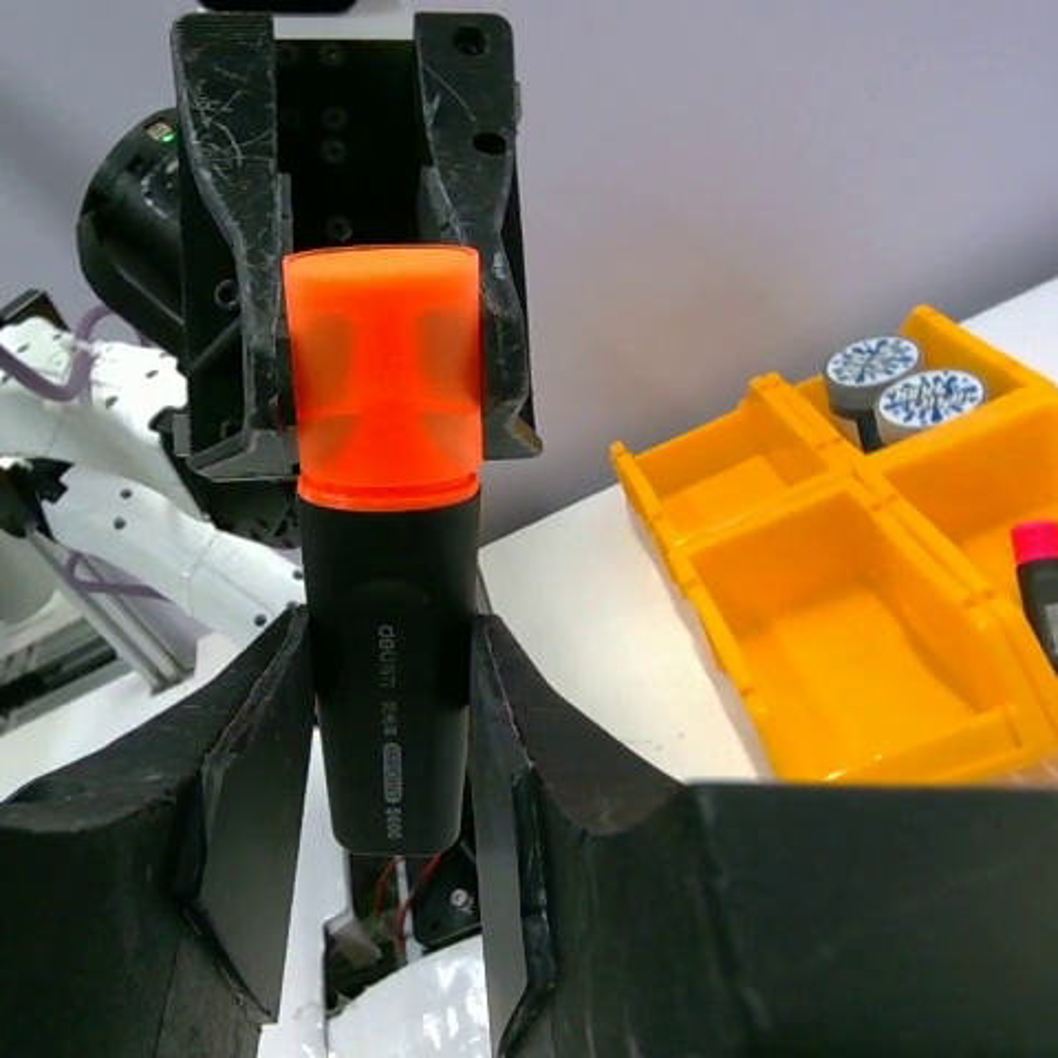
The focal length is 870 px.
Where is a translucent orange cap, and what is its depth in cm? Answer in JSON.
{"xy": [384, 320], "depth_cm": 11.5}
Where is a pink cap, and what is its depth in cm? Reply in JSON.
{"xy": [1034, 538], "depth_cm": 49.4}
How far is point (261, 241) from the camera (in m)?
0.148
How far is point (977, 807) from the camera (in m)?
0.034
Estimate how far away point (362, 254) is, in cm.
11.6
